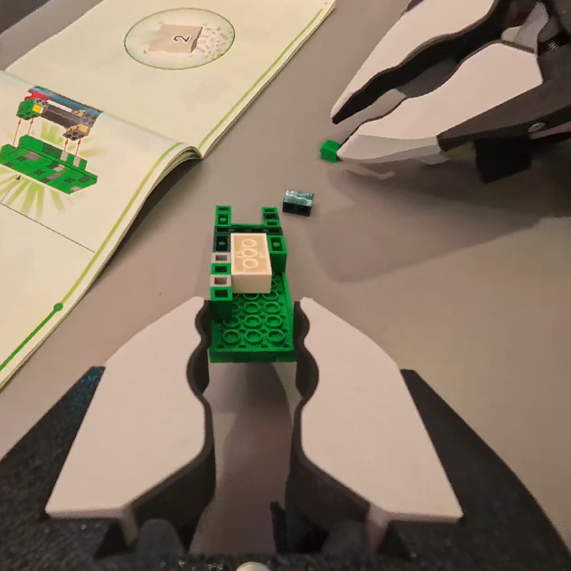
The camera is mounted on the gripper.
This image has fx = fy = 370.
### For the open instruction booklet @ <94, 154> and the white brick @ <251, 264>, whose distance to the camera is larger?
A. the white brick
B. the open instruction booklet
B

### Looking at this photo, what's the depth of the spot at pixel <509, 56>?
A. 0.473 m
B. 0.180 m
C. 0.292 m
B

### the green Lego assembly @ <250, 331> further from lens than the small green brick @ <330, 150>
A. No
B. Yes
A

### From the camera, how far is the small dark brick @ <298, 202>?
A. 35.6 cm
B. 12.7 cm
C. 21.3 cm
C

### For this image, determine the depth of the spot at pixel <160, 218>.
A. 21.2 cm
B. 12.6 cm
A

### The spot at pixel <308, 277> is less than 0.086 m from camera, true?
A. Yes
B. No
B

